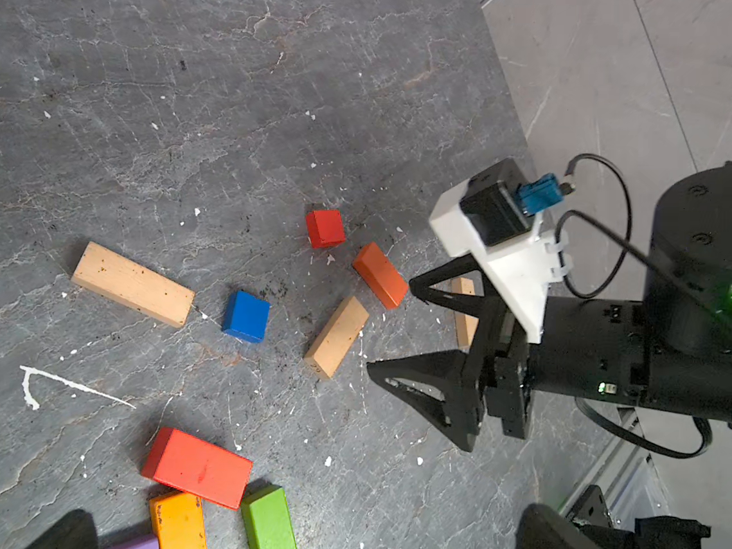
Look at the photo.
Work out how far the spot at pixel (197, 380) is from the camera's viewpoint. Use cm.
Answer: 29.7 cm, roughly.
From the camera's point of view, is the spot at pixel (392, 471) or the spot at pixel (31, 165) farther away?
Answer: Farther: the spot at pixel (392, 471)
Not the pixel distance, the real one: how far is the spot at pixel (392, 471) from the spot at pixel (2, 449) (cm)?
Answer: About 30.3 cm apart.
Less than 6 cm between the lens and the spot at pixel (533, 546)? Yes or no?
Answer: no
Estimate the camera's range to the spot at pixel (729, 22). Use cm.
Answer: Roughly 64.2 cm from the viewpoint.
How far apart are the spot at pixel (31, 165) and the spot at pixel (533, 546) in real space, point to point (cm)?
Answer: Approximately 32.1 cm.
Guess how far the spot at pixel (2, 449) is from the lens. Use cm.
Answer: Depth: 21.1 cm.
